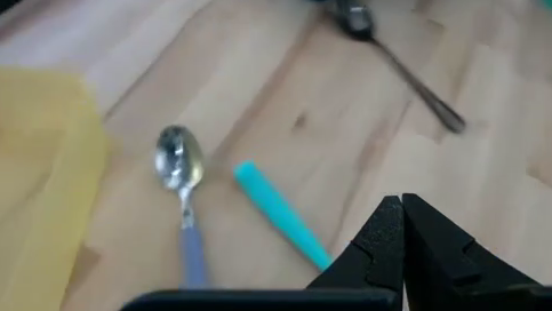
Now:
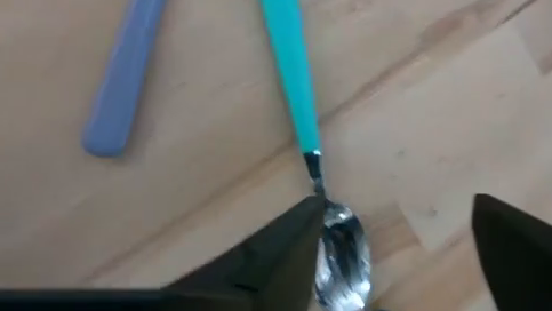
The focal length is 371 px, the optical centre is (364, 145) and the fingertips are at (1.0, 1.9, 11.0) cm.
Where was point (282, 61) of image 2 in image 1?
[285, 227]
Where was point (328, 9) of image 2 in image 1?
[294, 183]
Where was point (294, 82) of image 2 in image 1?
[299, 236]
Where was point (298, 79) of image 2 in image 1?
[301, 232]
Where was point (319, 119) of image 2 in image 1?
[327, 249]
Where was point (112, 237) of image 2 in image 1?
out of view
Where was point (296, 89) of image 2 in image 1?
[303, 239]
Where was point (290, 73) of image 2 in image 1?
[294, 232]
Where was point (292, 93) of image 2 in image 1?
[301, 246]
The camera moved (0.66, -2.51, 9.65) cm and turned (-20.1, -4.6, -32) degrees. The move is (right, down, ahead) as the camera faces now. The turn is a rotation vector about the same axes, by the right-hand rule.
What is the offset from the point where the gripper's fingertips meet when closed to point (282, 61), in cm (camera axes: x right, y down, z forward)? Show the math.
Match in image 1: (285, 227)
Lens distortion: small
With the camera's turn undone = (285, 227) rotated by (20.1, 4.6, 32) degrees = (319, 56)
Disparity in x = 319 - 282 = 37 px
Pixels from centre = 319 - 364 = -45 px
Depth = (focal length · move right - pixels from centre · move ahead) / disparity = (371 · 0.66 - (-45) · 9.65) / 37 = (244.86 - (-434.25)) / 37 = 679.11 / 37 = 18.4 cm
Right of the camera = (x - centre x) · depth / focal length = (282 - 364) · 18.4 / 371 = -4.1 cm
Down from the camera = (y - centre y) · depth / focal length = (61 - 145) · 18.4 / 371 = -4.2 cm
Offset = (right, down, depth) - fingertips = (-4.1, -4.2, 18.4) - (1.0, 1.9, 11.0) = (-5.1, -6.1, 7.4) cm
Would closing now pinch that exact spot? no
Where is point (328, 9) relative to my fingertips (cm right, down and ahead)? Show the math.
Match in image 1: (294, 183)
Lens distortion: small
With the camera's turn undone = (294, 183) rotated by (20.1, 4.6, 32) degrees = (348, 21)
Disparity in x = 348 - 328 = 20 px
Pixels from centre = 348 - 364 = -16 px
Depth = (focal length · move right - pixels from centre · move ahead) / disparity = (371 · 0.66 - (-16) · 9.65) / 20 = (244.86 - (-154.4)) / 20 = 399.26 / 20 = 20.0 cm
Right of the camera = (x - centre x) · depth / focal length = (328 - 364) · 20.0 / 371 = -1.9 cm
Down from the camera = (y - centre y) · depth / focal length = (9 - 145) · 20.0 / 371 = -7.3 cm
Offset = (right, down, depth) - fingertips = (-1.9, -7.3, 20.0) - (1.0, 1.9, 11.0) = (-2.9, -9.2, 9.0) cm
Would closing now pinch that exact spot? no
